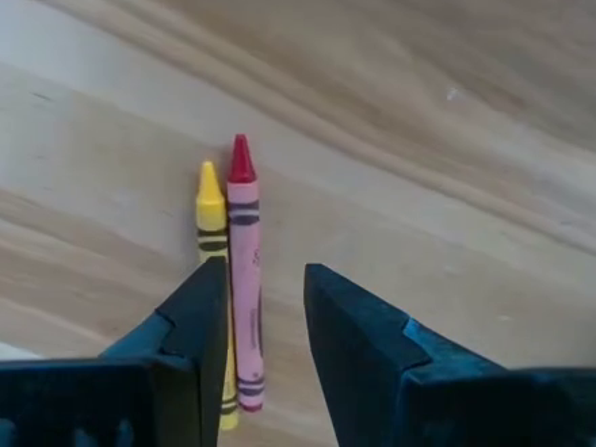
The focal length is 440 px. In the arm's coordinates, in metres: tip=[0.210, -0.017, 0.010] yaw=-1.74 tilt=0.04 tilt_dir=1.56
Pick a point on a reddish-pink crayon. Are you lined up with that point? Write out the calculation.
Reddish-pink crayon: pixel (243, 230)
Going straight down, the gripper lands at: (273, 239)
Gap right in the picture: about -0.008 m
Gap up in the picture: about 0.006 m
Picture right, in the arm's axes = (cos(yaw), sin(yaw)) = (cos(-1.74), sin(-1.74)) = (-0.168, -0.986)
Picture up, in the arm's axes = (-sin(yaw), cos(yaw)) = (0.986, -0.168)
Move = gap right * picture right + gap up * picture up = -0.008 * (-0.168, -0.986) + 0.006 * (0.986, -0.168) = (0.007, 0.007) m
Goal = tip + move = (0.210, -0.017) + (0.007, 0.007) = (0.217, -0.010) m
Length of the move = sqrt(0.007^2 + 0.007^2) = 0.010 m
Lined up (within 0.02 m)? 0.010 < 0.02, so yes
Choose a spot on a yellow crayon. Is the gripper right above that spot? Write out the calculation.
Yellow crayon: pixel (211, 224)
Going straight down, the gripper lands at: (273, 239)
Gap right in the picture: about -0.016 m
Gap up in the picture: about 0.007 m
Picture right, in the arm's axes = (cos(yaw), sin(yaw)) = (cos(-1.74), sin(-1.74)) = (-0.168, -0.986)
Picture up, in the arm's axes = (-sin(yaw), cos(yaw)) = (0.986, -0.168)
Move = gap right * picture right + gap up * picture up = -0.016 * (-0.168, -0.986) + 0.007 * (0.986, -0.168) = (0.010, 0.015) m
Goal = tip + move = (0.210, -0.017) + (0.010, 0.015) = (0.220, -0.002) m
Length of the move = sqrt(0.010^2 + 0.015^2) = 0.018 m
Lined up (within 0.02 m)? 0.018 < 0.02, so yes
